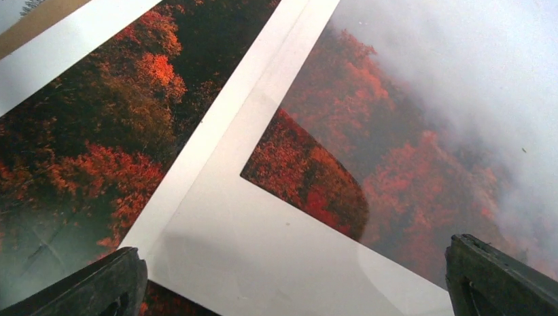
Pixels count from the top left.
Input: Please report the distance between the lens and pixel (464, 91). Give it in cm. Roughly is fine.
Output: around 16 centimeters
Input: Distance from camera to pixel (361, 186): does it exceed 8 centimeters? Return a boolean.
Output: true
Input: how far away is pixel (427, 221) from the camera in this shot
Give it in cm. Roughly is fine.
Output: around 14 centimeters
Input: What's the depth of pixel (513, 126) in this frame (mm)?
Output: around 161 millimeters
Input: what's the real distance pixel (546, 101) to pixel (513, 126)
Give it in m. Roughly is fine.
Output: around 0.03 meters
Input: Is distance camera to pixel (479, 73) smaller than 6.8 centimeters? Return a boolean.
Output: false
